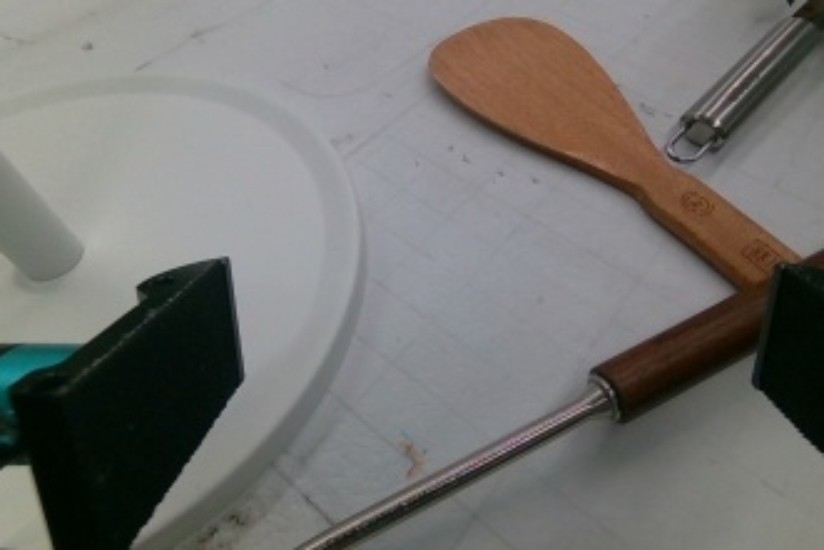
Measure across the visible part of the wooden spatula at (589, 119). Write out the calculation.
Actual span ≈ 17.9 cm
Edge pixels: (457, 33), (793, 252)
Span in pixels = √((793 - 457)² + (252 - 33)²) = 401 px
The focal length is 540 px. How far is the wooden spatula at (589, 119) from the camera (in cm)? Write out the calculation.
Depth = focal length · actual span / span in pixels = 540 · 17.9 / 401 = 24.1 cm
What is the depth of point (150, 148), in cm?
21.7
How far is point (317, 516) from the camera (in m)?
0.146
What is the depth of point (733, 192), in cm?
22.0
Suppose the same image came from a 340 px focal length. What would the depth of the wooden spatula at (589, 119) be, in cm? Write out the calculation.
Depth = focal length · actual span / span in pixels = 340 · 17.9 / 401 = 15.2 cm
